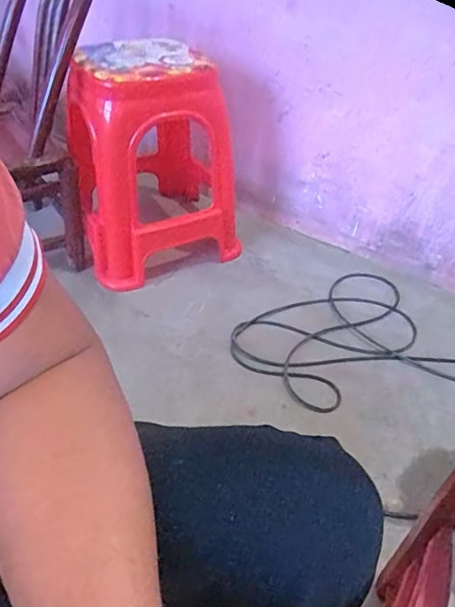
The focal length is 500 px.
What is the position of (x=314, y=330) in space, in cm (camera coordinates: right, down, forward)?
(19.7, 6.0, 113.8)

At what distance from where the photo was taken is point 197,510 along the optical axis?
339 mm

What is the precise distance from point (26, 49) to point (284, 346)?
2.730ft

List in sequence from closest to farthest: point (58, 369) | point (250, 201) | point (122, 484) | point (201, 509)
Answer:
point (122, 484)
point (58, 369)
point (201, 509)
point (250, 201)

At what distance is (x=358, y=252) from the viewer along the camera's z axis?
55.49 inches

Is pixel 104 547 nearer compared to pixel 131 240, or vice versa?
pixel 104 547

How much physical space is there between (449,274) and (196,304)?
658 millimetres

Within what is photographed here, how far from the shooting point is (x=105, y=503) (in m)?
0.246

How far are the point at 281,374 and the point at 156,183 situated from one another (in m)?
0.713

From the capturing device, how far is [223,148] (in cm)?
104.4

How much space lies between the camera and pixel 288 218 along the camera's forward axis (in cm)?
144.2

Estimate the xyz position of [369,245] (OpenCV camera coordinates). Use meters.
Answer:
(0.390, -0.161, 1.383)

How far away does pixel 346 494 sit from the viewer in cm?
31.1

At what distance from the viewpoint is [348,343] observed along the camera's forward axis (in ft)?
3.681

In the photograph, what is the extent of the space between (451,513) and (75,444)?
0.457m

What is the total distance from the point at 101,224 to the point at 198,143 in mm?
294

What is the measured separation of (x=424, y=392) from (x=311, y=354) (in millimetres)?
240

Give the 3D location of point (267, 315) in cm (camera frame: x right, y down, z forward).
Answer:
(9.3, 2.8, 115.8)

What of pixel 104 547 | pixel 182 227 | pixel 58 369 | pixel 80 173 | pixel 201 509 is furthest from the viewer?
pixel 182 227

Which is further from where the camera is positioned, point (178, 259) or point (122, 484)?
point (178, 259)

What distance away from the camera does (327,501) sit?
316 mm

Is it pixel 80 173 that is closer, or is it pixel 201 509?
pixel 201 509

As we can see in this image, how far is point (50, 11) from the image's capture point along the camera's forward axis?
3.264ft
